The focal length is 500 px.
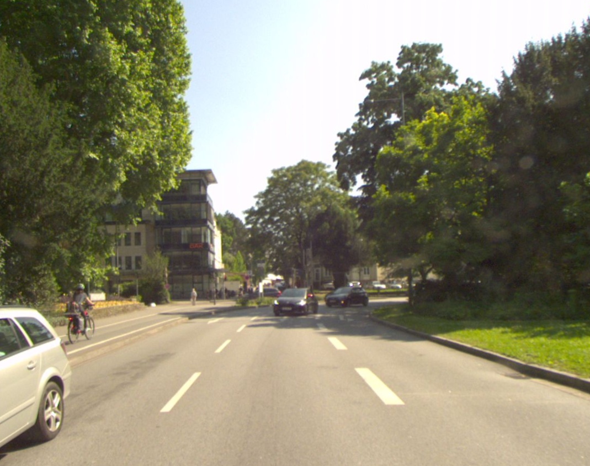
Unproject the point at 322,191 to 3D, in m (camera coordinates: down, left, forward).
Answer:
(-5.81, -3.88, 75.66)

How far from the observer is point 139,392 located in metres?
8.17

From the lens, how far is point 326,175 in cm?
7416

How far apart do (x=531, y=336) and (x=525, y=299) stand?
20.2 ft

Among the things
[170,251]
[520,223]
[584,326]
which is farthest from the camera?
[170,251]

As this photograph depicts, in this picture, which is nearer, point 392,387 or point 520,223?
point 392,387

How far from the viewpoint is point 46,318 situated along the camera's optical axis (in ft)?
65.9

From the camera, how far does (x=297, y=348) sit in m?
13.5

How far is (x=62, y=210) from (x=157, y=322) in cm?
732

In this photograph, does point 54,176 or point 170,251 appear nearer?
point 54,176

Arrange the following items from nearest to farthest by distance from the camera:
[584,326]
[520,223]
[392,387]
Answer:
[392,387] < [584,326] < [520,223]

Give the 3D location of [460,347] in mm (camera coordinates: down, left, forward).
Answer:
(2777, -3963, 12078)

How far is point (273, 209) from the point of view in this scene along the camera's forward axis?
70159 mm

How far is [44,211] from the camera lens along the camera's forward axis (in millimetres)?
18726

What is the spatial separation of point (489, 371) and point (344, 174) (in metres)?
29.1

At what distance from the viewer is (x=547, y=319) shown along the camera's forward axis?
15457mm

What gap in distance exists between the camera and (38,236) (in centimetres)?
1776

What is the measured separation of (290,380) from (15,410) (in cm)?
495

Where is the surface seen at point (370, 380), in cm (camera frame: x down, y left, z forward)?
(259, -130, 863)

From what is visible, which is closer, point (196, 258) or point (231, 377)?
point (231, 377)

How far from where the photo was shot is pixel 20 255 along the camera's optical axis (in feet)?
57.4

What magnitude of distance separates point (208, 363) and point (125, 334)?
301 inches

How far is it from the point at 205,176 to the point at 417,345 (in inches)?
2389
